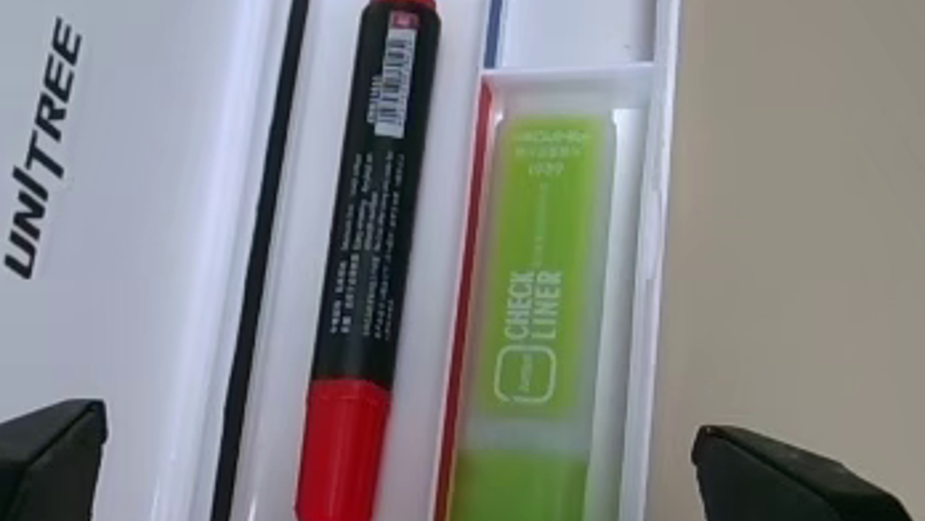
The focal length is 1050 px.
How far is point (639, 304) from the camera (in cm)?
20.7
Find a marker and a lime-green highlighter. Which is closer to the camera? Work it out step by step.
Marker: at (397, 22), depth ≈ 23.0 cm
Lime-green highlighter: at (527, 392), depth ≈ 20.4 cm
Comparison: 20.4 < 23.0
Answer: lime-green highlighter
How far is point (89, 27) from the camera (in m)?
0.215
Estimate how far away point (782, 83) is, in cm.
21.5
